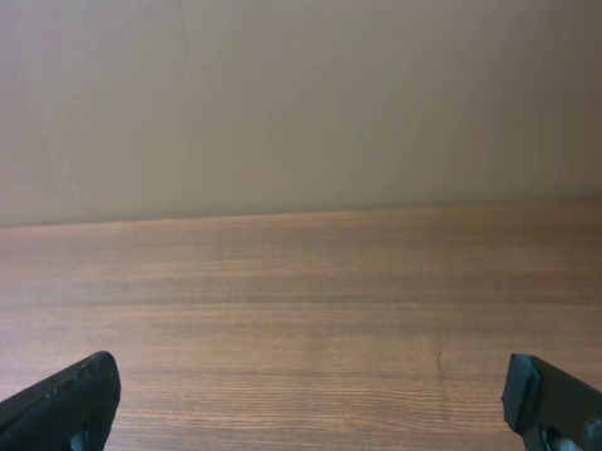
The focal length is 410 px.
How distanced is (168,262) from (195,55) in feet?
0.935

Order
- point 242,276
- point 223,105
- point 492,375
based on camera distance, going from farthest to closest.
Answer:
point 223,105 > point 242,276 > point 492,375

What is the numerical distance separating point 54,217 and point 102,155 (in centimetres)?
15.9

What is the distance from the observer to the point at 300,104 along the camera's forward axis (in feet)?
1.898

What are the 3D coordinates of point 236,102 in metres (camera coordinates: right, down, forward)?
(-0.092, -0.177, 0.587)

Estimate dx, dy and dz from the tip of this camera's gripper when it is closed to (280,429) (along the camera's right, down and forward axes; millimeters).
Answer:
(-19, 113, 199)

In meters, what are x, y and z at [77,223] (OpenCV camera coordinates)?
(-0.382, -0.003, 0.709)

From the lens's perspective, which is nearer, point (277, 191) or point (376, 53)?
point (376, 53)

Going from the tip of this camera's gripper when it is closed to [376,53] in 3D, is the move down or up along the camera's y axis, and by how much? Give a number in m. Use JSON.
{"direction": "up", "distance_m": 0.264}

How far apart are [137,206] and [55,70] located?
226 millimetres

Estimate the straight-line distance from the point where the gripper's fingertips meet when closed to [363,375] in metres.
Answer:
0.255

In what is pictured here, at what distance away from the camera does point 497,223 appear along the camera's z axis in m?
0.531

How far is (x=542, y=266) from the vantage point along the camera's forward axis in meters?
0.435

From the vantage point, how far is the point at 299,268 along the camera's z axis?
1.599ft

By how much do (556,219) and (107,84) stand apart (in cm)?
65.5

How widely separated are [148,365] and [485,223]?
17.24 inches

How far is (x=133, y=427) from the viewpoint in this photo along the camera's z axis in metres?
0.310

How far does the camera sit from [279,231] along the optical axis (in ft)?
1.920

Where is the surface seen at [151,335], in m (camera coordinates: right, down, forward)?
(-0.148, 0.108, 0.407)

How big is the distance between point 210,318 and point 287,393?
0.134 metres

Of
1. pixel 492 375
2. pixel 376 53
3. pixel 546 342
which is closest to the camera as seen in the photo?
pixel 492 375

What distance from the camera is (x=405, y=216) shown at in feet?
1.908

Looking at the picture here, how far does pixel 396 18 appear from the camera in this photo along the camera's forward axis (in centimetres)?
51.4

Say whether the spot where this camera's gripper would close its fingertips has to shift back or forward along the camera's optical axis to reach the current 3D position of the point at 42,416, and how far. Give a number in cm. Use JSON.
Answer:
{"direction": "back", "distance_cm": 2.4}

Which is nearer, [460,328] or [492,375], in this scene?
[492,375]

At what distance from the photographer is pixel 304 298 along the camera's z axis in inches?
17.07

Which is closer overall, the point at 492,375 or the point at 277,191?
the point at 492,375
